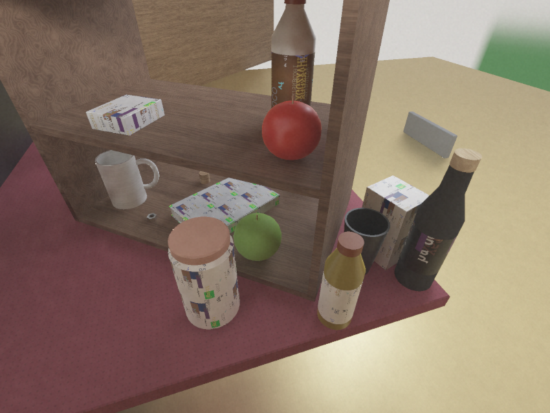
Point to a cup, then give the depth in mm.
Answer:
(369, 226), 499 mm

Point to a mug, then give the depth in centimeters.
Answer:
(124, 178), 58.4 centimeters

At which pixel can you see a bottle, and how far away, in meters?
[342, 282], 0.364 meters

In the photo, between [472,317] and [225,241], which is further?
[472,317]

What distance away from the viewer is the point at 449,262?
1.59m

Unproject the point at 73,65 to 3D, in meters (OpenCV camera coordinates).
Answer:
(-0.354, -0.247, 0.525)

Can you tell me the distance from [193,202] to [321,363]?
910mm

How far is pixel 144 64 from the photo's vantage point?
666 mm

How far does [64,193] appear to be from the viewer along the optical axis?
0.56 m

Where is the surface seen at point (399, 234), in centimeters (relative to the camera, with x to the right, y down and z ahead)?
(19.3, 4.3, 46.4)

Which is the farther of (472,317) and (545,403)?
(472,317)

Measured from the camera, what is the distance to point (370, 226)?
498 millimetres

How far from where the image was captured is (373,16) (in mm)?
321

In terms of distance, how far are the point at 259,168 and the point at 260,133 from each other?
0.11m

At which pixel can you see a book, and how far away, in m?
(226,202), 0.605 m

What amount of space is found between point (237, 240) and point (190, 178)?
302 mm

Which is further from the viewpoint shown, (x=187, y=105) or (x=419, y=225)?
(x=187, y=105)

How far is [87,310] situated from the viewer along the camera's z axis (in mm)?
450

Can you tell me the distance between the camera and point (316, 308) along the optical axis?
1.497 ft

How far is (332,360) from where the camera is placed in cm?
118.0

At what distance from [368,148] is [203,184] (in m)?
2.21
